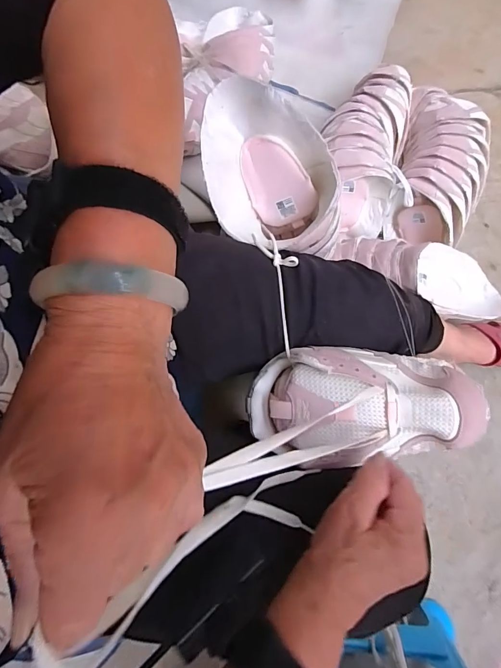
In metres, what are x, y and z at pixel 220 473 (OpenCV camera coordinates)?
(-0.016, 0.071, 0.230)

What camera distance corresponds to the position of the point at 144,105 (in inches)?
6.34

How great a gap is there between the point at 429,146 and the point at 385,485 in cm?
64.4

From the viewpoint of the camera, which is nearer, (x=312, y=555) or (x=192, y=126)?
(x=312, y=555)

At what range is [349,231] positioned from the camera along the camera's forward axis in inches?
28.92

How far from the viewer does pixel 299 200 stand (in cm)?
45.9

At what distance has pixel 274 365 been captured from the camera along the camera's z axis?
41.3cm

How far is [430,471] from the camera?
2.477ft

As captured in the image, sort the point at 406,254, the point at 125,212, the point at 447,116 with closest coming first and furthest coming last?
the point at 125,212, the point at 406,254, the point at 447,116

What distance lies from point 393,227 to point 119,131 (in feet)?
2.337

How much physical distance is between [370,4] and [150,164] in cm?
102.9

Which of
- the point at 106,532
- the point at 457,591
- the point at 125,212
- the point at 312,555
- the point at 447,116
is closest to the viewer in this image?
the point at 106,532

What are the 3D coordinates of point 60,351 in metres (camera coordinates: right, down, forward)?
(-0.070, 0.003, 0.149)

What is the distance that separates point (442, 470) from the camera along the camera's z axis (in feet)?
2.477

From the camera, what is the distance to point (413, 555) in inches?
10.99

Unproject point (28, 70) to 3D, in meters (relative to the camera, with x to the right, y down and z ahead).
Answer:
(-0.119, -0.142, 0.181)

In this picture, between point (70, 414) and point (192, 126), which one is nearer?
point (70, 414)

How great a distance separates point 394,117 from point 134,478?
0.772 m

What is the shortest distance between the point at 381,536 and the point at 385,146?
65.9 cm

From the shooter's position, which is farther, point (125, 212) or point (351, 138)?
point (351, 138)

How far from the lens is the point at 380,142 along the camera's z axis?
0.650 m

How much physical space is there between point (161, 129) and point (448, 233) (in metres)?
0.656

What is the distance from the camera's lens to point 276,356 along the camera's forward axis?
0.415 m
